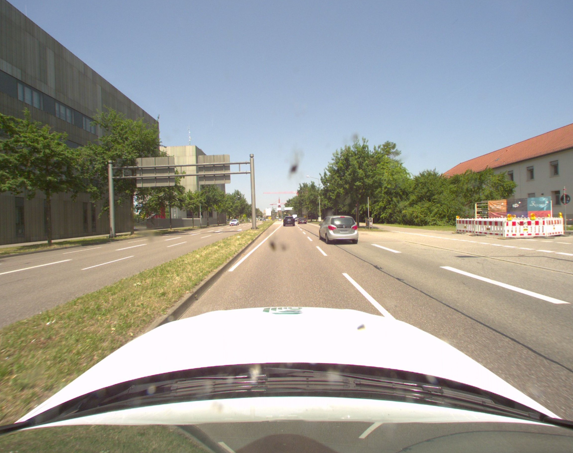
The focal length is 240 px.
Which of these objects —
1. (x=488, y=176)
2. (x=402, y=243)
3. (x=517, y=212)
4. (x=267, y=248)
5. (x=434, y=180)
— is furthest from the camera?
(x=434, y=180)

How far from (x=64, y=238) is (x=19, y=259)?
676 inches

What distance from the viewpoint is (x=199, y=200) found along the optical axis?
157 feet

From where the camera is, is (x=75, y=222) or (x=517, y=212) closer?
(x=517, y=212)

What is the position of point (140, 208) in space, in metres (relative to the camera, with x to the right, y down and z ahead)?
(-19.96, -2.47, 32.21)

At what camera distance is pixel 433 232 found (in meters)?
19.6

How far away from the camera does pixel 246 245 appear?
1202 cm

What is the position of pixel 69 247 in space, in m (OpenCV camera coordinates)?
(-16.05, 1.51, 17.43)

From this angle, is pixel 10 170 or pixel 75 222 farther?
pixel 75 222

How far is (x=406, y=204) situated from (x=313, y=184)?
26259 mm

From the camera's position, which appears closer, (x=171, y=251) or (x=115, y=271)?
(x=115, y=271)

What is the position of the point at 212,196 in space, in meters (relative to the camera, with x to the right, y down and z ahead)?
(-17.19, -6.85, 55.45)

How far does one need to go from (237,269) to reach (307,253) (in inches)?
150

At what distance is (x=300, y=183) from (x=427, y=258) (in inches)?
2756

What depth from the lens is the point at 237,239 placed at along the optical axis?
14597mm

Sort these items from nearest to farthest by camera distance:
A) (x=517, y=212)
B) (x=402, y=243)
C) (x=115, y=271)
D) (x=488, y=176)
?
1. (x=115, y=271)
2. (x=402, y=243)
3. (x=517, y=212)
4. (x=488, y=176)

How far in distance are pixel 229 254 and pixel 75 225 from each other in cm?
2949

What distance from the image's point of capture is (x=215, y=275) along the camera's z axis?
6000 millimetres

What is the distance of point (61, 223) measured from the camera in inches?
1014

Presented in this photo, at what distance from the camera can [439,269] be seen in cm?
706

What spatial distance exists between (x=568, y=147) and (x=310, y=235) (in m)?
31.1

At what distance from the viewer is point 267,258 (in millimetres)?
9014

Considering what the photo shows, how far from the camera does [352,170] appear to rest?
24.2m
